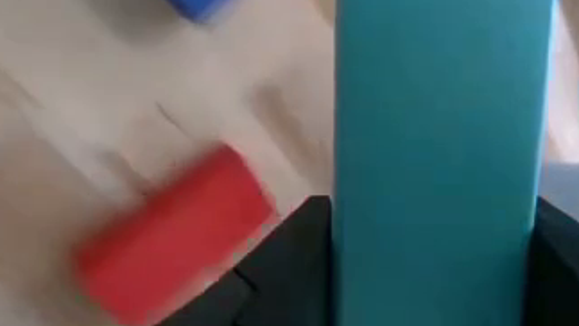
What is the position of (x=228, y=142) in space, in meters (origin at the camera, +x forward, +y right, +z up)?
(0.211, -0.021, 0.008)

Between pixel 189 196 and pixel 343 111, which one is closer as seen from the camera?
pixel 343 111

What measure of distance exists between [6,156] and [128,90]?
3.8 cm

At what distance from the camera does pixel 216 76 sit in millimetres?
201

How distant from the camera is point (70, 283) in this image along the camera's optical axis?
0.645ft

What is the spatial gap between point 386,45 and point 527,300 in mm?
42

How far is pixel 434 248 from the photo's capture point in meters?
0.084

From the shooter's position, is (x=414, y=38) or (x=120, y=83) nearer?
(x=414, y=38)

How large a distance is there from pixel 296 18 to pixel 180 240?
0.087m

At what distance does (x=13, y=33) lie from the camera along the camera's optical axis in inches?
6.60

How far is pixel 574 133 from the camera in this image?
12.67 inches

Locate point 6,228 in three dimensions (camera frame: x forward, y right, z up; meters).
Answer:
(0.182, -0.082, -0.019)

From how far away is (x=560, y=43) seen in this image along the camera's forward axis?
293mm

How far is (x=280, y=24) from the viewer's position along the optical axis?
0.683ft

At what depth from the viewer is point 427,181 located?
82 mm

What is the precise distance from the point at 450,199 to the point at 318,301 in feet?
0.080

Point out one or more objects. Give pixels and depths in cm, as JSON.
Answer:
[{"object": "teal block", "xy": [441, 162], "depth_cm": 8.1}]

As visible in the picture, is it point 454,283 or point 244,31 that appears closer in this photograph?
point 454,283
